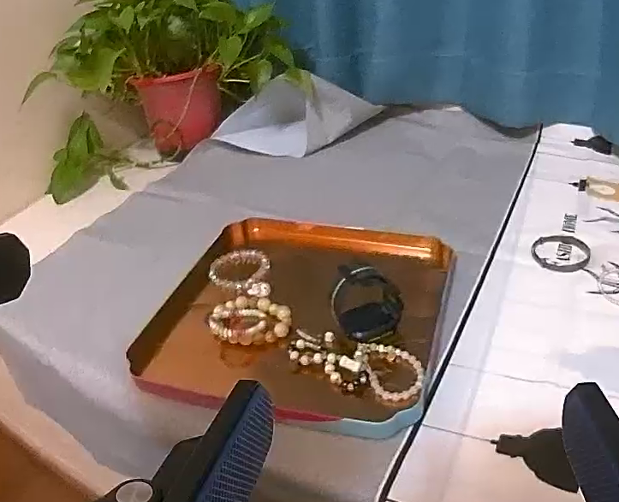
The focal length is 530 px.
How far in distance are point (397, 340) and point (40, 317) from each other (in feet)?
1.23

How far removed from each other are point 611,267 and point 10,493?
1145 mm

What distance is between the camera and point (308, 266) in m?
0.54

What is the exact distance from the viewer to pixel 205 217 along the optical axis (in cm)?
65.5

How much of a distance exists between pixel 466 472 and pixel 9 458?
3.484ft

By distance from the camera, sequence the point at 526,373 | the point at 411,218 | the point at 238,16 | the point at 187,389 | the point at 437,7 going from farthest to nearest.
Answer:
the point at 437,7, the point at 238,16, the point at 411,218, the point at 187,389, the point at 526,373

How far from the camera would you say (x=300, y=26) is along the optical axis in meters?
0.86

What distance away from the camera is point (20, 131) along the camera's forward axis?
28.46 inches

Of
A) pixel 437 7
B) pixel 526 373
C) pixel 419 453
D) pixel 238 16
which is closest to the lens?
pixel 419 453

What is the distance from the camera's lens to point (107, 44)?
0.72 meters

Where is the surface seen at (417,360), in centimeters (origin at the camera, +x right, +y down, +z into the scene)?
(8.3, 8.6, 40.2)

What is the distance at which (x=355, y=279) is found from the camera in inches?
16.08

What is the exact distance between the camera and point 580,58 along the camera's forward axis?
0.70 m

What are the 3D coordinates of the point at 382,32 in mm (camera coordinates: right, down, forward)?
(106, -350, 786)

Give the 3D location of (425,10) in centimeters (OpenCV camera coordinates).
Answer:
(17.3, -38.9, 77.3)

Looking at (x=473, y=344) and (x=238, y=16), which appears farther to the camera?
(x=238, y=16)

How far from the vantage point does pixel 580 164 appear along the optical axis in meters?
0.69

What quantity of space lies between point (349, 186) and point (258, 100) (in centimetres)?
23.8

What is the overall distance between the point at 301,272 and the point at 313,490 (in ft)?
0.81

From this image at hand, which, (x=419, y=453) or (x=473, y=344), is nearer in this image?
(x=419, y=453)

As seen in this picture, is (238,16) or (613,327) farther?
(238,16)

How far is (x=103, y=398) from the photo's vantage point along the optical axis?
0.42m

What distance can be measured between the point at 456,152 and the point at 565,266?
314 mm
